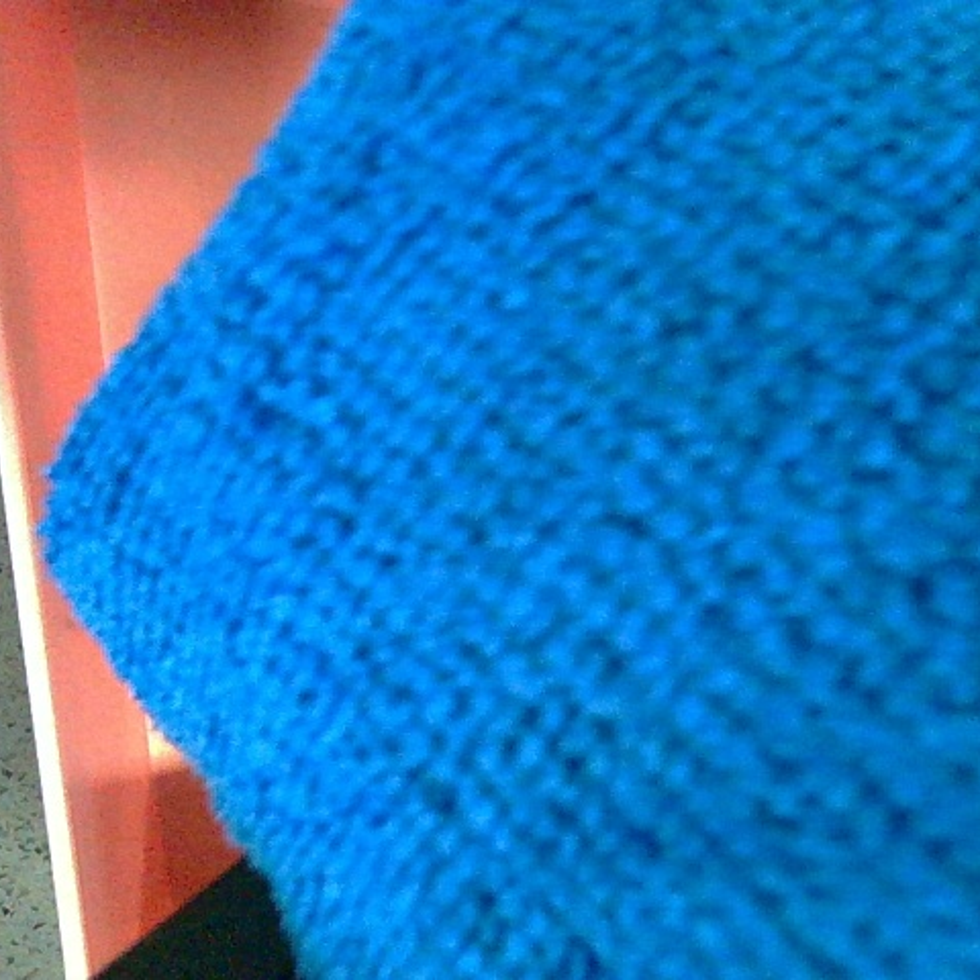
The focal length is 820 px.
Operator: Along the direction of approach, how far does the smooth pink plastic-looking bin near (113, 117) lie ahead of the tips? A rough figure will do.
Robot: The smooth pink plastic-looking bin near (113, 117) is 18 centimeters ahead.
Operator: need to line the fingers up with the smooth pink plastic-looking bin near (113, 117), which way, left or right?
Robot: Left, that's it.
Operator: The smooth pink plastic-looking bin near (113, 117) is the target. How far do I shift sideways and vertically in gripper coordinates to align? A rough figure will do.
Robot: The sideways and vertical offset from the gripper's axis to the smooth pink plastic-looking bin near (113, 117) is 15 centimeters to the left and 5 centimeters up.
